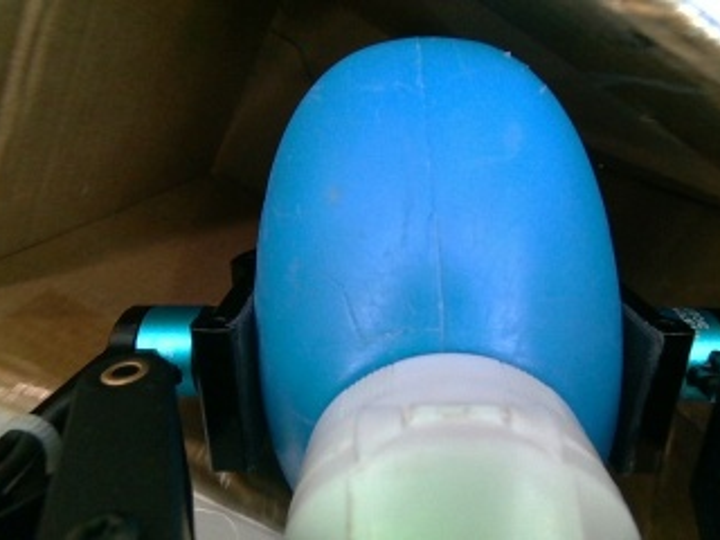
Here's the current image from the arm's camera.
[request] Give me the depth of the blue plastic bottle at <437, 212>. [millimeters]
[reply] I'd estimate 77 mm.
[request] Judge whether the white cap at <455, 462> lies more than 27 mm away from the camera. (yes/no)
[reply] yes
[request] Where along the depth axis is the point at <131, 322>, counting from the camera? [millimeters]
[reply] The camera is 83 mm from the point at <131, 322>.
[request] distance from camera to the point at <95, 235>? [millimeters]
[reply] It's 127 mm away.
